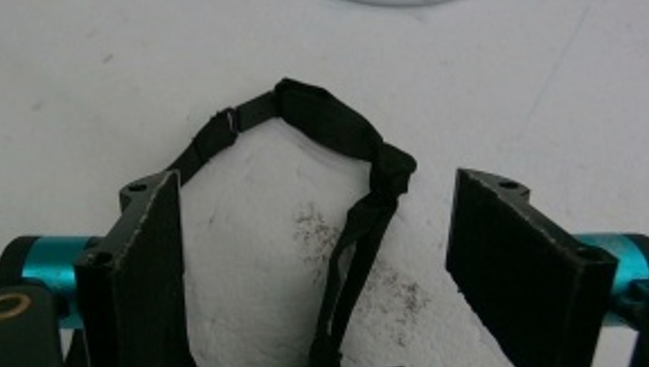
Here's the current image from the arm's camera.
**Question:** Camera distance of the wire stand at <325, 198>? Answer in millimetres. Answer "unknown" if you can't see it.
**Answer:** unknown

**Question:** I'm trying to figure out if the point at <600, 347> or the point at <575, 176> is closer to the camera. Which?
**Answer:** the point at <600, 347>

**Question:** From the camera's point of view, is the strap at <352, 221> more than 120 millimeters away? Answer "unknown" if you can't see it.
**Answer:** yes

